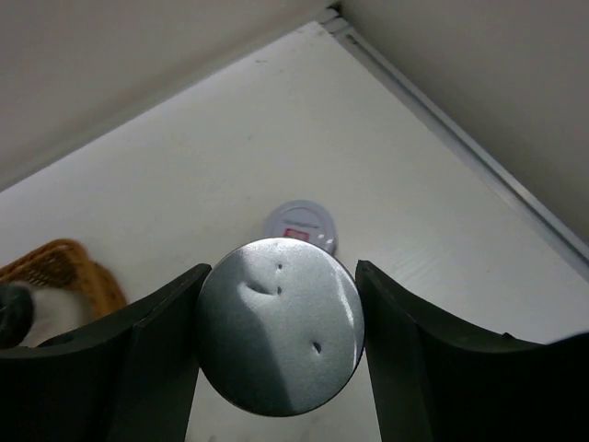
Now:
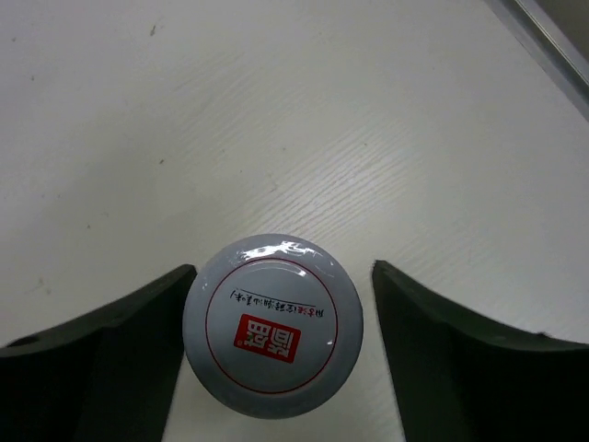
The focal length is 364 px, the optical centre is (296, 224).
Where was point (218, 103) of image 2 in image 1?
[280, 170]
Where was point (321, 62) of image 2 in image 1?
[335, 151]
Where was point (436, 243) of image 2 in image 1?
[396, 240]
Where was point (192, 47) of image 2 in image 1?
[269, 145]
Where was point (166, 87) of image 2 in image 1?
[254, 163]
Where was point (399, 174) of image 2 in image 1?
[375, 204]
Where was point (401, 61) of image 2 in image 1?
[378, 149]
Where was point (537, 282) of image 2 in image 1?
[456, 261]
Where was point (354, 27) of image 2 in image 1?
[353, 134]
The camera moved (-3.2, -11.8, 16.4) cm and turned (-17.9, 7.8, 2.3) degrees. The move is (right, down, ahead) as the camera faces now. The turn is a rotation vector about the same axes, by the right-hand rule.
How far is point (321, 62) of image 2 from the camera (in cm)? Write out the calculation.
Match in image 1: (335, 151)
Lens distortion: small
Corrected for the turn = (335, 151) rotated by (17.9, -7.8, -2.3) degrees = (281, 20)
Shift in y = 20 - 62 = -42 px
Pixels from centre = 20 - 224 = -204 px
Depth = (focal length * move down - pixels from centre * move ahead) / shift = (364 * (-11.8) - (-204) * 16.4) / (-42) = (-4295.2 - (-3345.6)) / (-42) = -949.6 / (-42) = 22.6 cm
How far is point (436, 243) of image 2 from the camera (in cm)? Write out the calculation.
Match in image 1: (396, 240)
Lens distortion: small
Corrected for the turn = (396, 240) rotated by (17.9, -7.8, -2.3) degrees = (345, 122)
Shift in y = 122 - 243 = -121 px
Pixels from centre = 122 - 224 = -102 px
Depth = (focal length * move down - pixels from centre * move ahead) / shift = (364 * (-11.8) - (-102) * 16.4) / (-121) = (-4295.2 - (-1672.8)) / (-121) = -2622.4 / (-121) = 21.7 cm
